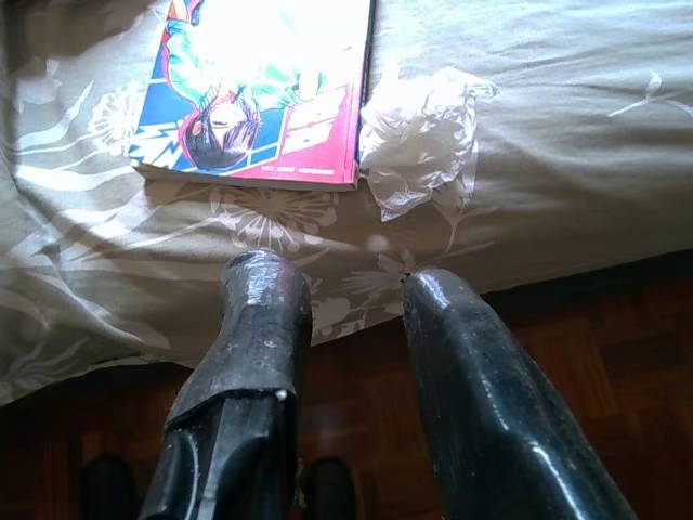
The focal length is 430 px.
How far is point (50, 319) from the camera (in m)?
0.31
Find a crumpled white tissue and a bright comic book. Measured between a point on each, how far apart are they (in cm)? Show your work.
Crumpled white tissue: pixel (419, 141), depth ~ 29.0 cm
Bright comic book: pixel (260, 87), depth ~ 29.7 cm
Difference across the image ~ 11.5 cm
Depth difference = 29.7 - 29.0 = 0.7 cm
Total distance = sqrt(difference across the image**2 + depth difference**2) = sqrt(11.5**2 + 0.7**2) = 11.5 cm
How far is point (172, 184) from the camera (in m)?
0.29
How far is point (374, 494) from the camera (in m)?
0.67
